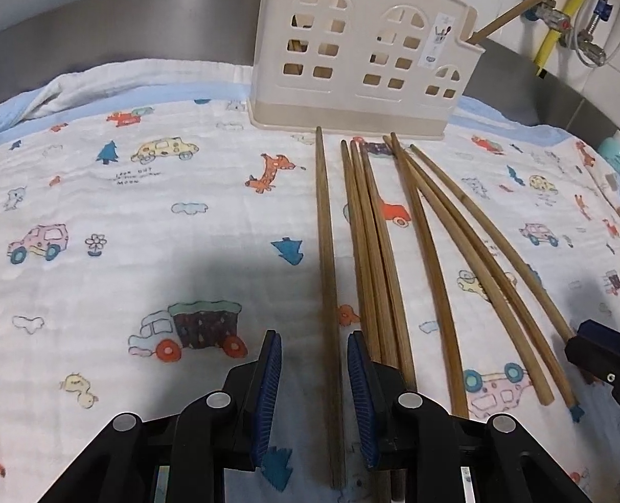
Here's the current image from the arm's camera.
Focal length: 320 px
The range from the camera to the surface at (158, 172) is 18.6 centimeters.
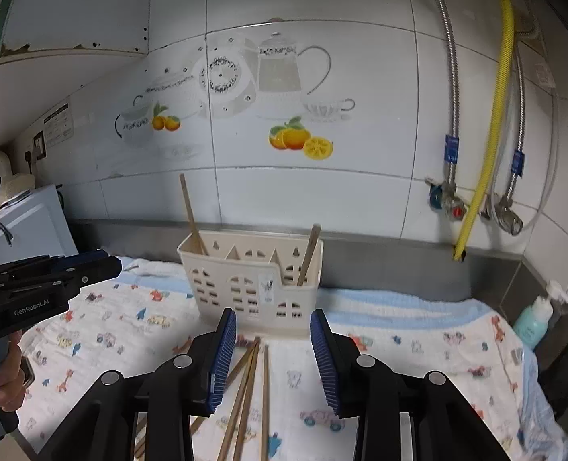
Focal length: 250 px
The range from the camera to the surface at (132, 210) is 49.0 centimeters.
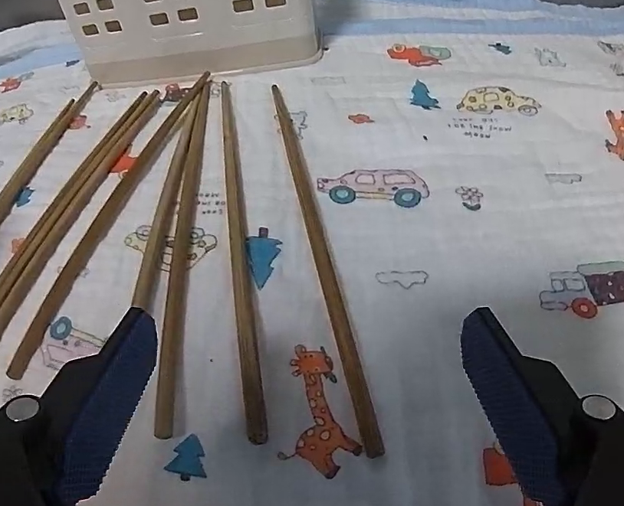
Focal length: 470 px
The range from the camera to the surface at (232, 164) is 25.1 centimeters.
